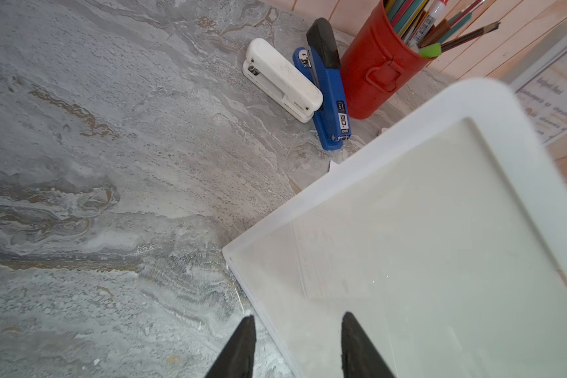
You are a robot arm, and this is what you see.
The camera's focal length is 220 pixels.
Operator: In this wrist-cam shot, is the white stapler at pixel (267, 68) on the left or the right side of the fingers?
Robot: Left
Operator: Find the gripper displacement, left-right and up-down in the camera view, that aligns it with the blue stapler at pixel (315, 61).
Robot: 2.3 cm to the right, then 10.7 cm up
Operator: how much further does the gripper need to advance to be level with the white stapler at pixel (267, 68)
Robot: Roughly 23.1 cm
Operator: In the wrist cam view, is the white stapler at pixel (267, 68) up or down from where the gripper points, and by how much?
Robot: 9.8 cm up
